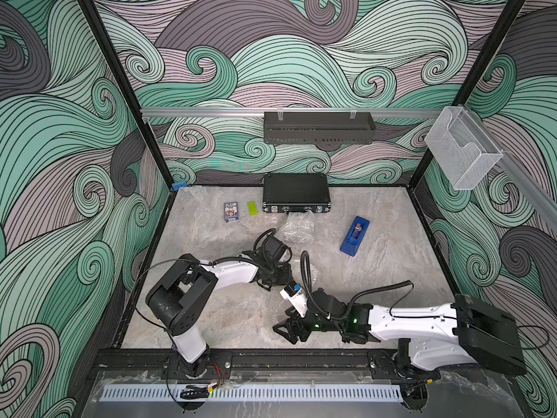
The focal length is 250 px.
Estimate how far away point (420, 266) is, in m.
0.968
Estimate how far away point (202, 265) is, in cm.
51.8
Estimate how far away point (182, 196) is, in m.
1.201
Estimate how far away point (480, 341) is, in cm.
41.2
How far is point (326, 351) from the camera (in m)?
0.782
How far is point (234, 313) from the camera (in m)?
0.854
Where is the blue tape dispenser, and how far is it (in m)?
(357, 231), 0.998 m
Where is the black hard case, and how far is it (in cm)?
(288, 192), 114.6 cm
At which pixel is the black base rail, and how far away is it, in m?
(114, 365), 0.764 m
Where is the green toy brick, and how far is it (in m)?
(252, 207), 1.139 m
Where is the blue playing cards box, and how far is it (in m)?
(230, 209), 1.120 m
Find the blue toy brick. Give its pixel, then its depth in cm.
(176, 186), 124.6 cm
